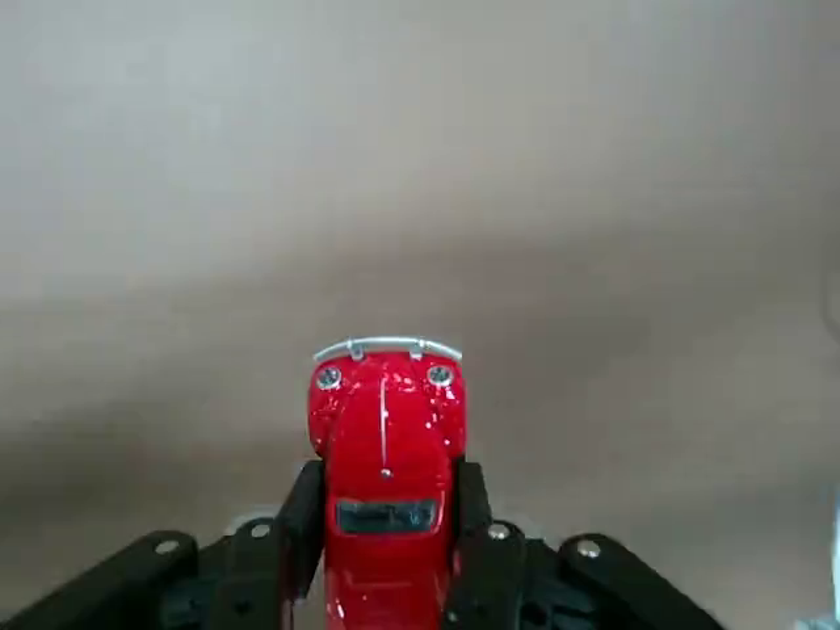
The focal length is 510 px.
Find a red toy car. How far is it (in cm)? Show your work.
Pixel: (386, 394)
Opposite edges: (326, 483), (452, 483)
Size in pixels = 452 - 326 = 126 px
Actual size ~ 3.2 cm
Depth = focal length * actual size / size in pixels = 510 * 3.2 / 126 = 13.0 cm
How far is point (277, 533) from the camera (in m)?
0.11
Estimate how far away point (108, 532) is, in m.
0.38
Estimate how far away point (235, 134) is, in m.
0.30
